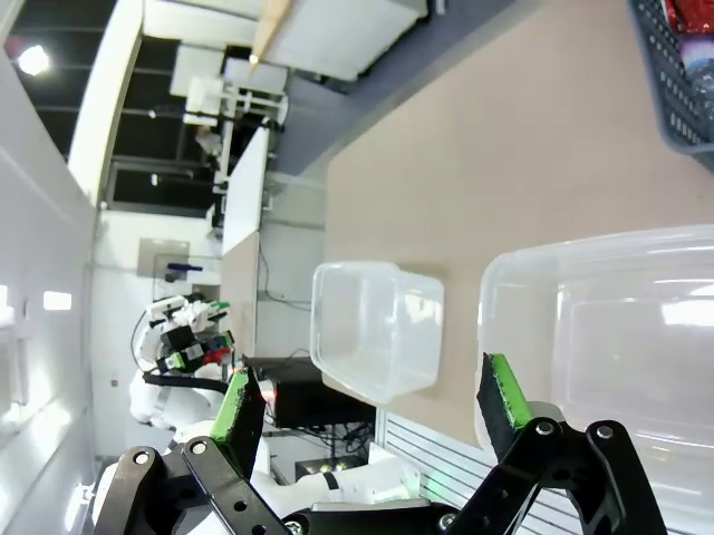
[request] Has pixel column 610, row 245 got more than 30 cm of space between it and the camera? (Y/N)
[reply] Y
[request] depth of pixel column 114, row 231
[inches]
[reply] 149.8 in
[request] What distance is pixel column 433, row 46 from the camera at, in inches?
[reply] 74.4 in
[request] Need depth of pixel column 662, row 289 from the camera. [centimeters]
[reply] 30.9 cm
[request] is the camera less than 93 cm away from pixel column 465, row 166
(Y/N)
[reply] Y
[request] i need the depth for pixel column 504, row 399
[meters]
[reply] 0.109 m
